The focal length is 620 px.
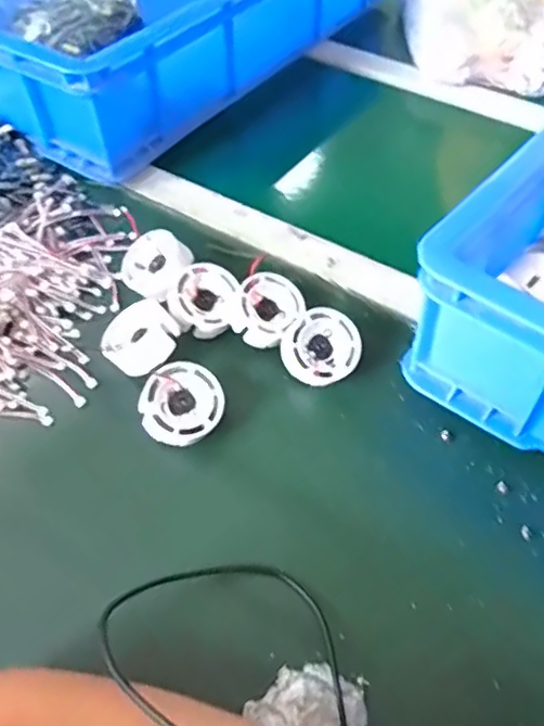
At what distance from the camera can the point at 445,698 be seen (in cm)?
36.5

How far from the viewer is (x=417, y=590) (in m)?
0.404

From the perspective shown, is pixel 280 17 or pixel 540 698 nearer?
pixel 540 698

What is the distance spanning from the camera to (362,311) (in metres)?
0.504

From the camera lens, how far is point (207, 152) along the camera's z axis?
673mm

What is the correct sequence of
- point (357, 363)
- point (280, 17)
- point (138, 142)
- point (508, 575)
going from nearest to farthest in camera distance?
1. point (508, 575)
2. point (357, 363)
3. point (138, 142)
4. point (280, 17)

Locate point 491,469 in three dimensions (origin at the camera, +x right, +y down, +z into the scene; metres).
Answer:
(0.154, 0.074, 0.426)

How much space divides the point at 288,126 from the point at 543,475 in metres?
0.626

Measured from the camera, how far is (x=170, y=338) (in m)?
0.470

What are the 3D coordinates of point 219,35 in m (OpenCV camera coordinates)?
(-0.052, -0.333, 0.630)

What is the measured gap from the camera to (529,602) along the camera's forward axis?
1.245ft

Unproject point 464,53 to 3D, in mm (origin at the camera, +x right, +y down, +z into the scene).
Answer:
(229, -366, 712)

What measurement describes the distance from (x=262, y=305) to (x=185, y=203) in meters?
0.175

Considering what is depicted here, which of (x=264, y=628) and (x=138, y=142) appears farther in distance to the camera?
(x=138, y=142)

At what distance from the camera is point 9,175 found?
607 millimetres

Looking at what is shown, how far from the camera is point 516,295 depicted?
344 millimetres

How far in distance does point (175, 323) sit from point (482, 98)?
513 millimetres

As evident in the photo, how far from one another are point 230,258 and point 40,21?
0.364 metres

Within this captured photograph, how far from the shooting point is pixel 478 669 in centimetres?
36.7

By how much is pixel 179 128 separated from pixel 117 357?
302 mm

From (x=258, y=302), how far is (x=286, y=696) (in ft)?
0.881

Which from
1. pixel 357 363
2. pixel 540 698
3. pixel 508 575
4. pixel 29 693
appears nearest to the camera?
pixel 29 693

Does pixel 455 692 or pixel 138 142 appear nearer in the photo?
pixel 455 692
